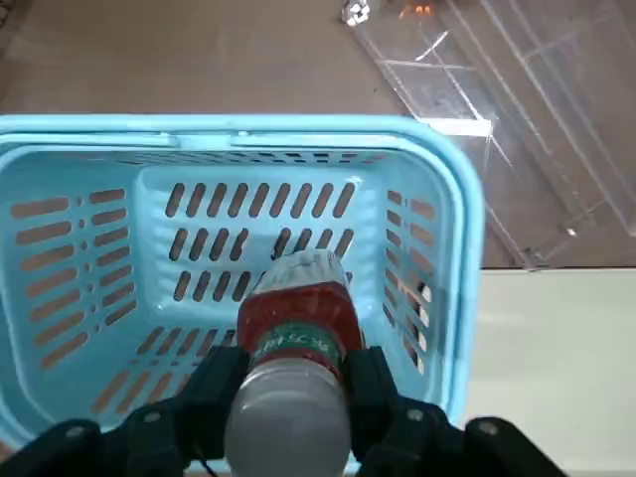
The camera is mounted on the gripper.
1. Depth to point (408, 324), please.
Approx. 311 mm.
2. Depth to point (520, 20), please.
Approx. 359 mm.
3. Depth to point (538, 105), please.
Approx. 375 mm.
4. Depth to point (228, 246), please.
Approx. 409 mm.
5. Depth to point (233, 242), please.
Approx. 408 mm.
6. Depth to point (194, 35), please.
Approx. 366 mm.
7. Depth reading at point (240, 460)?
Approx. 110 mm.
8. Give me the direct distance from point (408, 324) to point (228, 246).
Approx. 206 mm.
